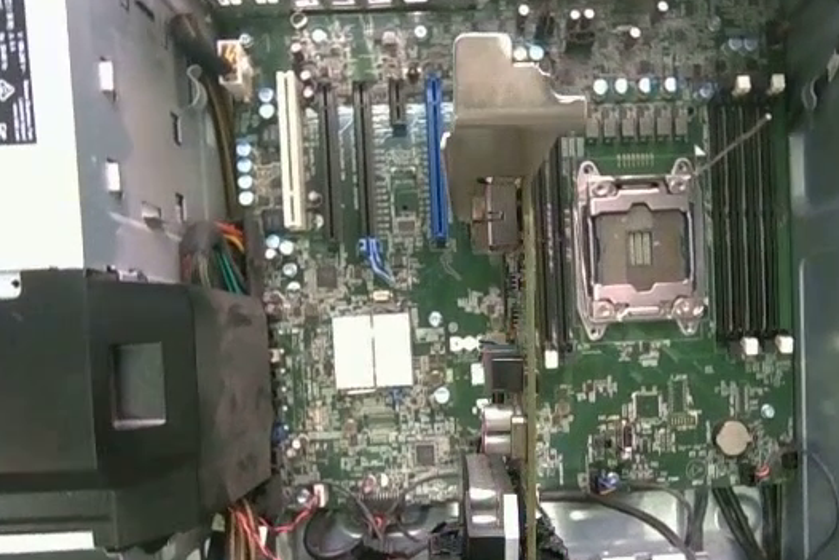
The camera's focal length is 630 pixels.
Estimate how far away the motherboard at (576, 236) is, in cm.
36.4
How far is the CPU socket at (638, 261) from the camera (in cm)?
36.3
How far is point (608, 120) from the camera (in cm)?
35.9
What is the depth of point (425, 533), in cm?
37.0
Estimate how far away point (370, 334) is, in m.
0.360
